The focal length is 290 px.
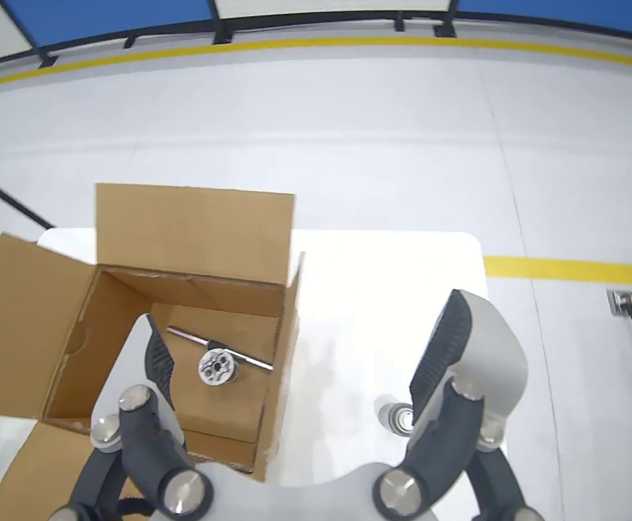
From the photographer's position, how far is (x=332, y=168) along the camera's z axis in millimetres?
1523

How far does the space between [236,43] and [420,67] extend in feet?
4.23

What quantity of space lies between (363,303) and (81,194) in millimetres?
1751

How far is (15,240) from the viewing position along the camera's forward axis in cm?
36.1

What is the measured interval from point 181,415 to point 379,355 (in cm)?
35.2

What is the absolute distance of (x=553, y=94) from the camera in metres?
1.71

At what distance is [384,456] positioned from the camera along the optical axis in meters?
0.43

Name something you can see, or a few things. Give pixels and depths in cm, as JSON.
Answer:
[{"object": "can", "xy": [397, 417], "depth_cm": 40.1}]

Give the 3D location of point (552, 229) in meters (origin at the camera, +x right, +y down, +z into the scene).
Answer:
(1.071, -0.140, 1.304)

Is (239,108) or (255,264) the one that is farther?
(239,108)

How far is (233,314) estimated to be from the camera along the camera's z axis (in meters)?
0.54

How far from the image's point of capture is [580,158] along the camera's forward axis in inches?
58.62

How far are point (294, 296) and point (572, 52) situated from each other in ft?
9.03

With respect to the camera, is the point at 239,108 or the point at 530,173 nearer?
the point at 530,173

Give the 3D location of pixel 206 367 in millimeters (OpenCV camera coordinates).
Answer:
(-175, 172, 446)

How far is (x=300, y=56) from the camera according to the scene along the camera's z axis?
1963mm

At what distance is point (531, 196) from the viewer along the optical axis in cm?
139.2

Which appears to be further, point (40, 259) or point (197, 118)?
point (197, 118)
